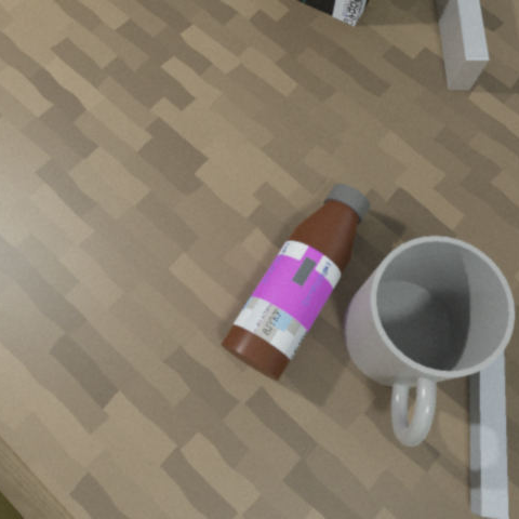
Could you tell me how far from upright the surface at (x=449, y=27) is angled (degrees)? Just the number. 0
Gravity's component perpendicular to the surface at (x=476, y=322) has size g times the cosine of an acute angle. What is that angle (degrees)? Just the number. 90
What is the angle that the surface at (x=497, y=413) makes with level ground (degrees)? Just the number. 0
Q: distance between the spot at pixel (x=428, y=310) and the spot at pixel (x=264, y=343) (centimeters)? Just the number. 12.7
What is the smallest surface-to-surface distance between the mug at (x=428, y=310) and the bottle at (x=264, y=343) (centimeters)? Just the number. 1.5
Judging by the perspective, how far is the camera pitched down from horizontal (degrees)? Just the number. 73
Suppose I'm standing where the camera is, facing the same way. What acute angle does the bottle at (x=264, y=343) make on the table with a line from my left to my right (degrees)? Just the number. 58
